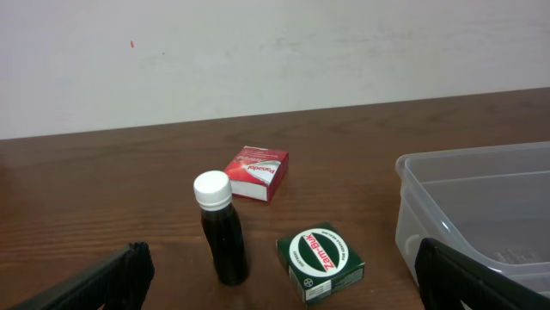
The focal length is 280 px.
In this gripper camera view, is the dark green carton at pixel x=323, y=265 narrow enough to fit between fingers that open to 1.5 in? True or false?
false
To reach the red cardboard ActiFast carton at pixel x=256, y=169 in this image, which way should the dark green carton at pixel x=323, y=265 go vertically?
up
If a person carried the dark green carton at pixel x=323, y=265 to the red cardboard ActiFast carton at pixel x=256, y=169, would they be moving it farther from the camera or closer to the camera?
farther
